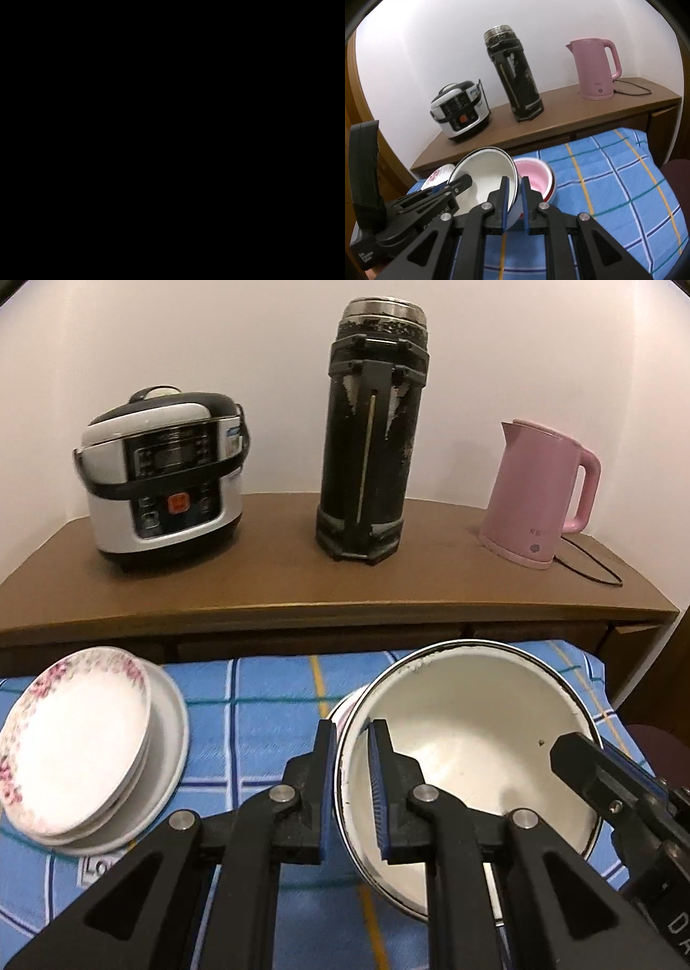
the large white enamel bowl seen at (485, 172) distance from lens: 180 millimetres
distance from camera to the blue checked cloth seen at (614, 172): 211 millimetres
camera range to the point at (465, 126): 451 millimetres
